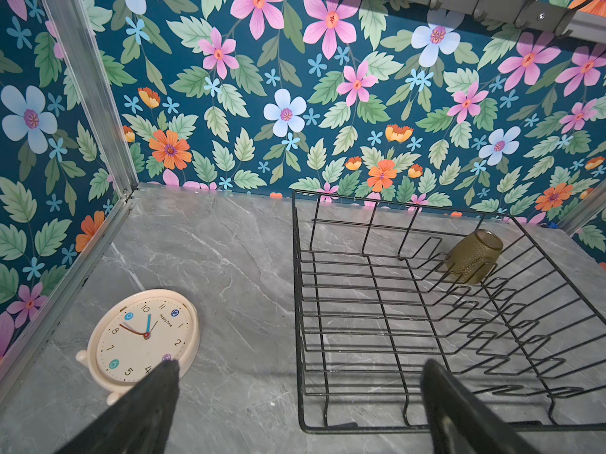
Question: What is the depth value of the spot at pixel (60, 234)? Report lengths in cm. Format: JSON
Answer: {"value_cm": 43.8}

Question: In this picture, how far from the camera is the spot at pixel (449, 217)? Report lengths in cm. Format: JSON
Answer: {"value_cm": 68.3}

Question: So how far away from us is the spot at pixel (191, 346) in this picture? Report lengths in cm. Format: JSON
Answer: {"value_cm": 32.4}

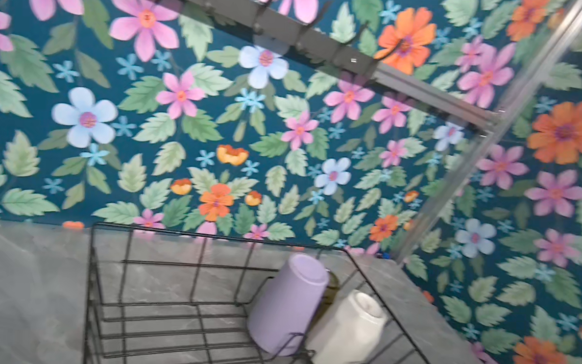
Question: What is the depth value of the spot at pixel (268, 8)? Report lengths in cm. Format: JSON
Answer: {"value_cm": 49.4}

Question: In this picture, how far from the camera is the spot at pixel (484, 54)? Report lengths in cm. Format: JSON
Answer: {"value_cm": 75.6}

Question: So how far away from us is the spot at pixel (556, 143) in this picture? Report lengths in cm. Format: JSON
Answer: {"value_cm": 78.2}

